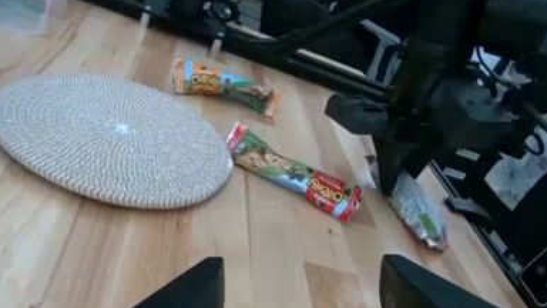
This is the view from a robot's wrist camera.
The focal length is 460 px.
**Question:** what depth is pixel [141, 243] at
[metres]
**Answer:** 0.294 metres

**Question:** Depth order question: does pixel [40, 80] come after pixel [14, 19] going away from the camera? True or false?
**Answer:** false

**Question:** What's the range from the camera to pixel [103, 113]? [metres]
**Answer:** 0.402 metres

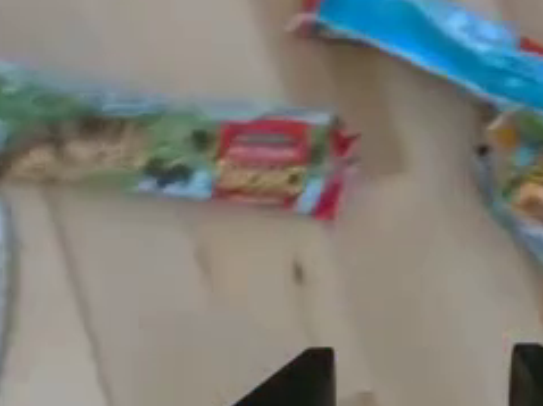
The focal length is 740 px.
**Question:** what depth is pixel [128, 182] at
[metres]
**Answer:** 0.258 metres

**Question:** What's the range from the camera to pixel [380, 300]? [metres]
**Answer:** 0.273 metres

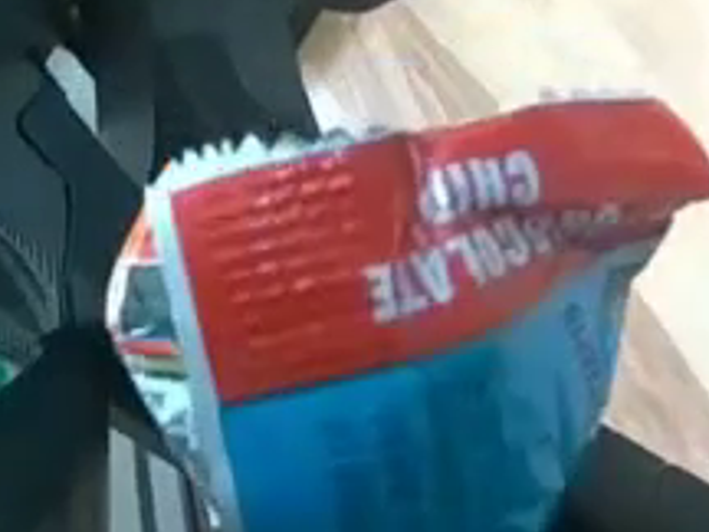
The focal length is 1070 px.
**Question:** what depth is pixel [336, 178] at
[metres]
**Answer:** 0.064 metres

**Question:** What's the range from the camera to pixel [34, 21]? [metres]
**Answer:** 0.132 metres

